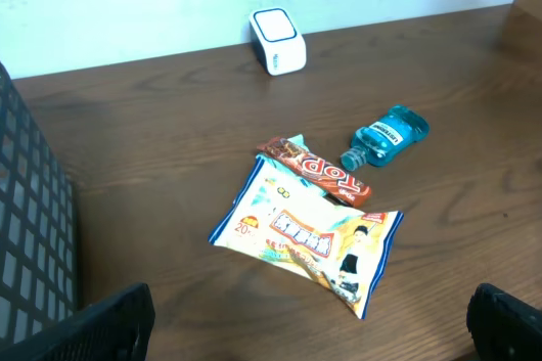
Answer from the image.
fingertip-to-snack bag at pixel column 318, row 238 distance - 33cm
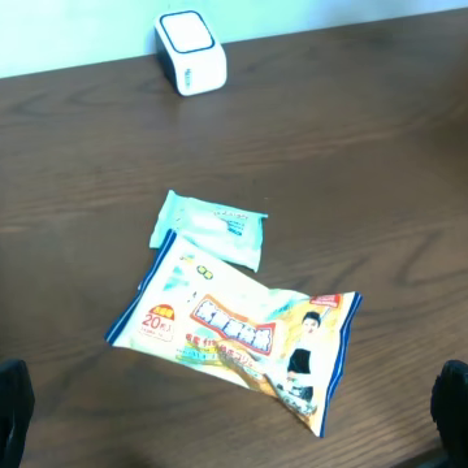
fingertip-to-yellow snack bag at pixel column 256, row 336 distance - 33cm
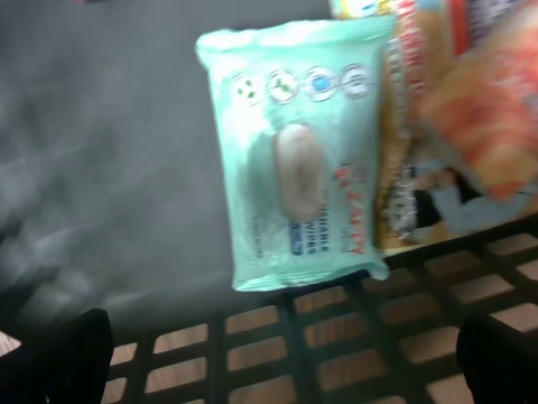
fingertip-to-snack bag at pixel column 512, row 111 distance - 12cm
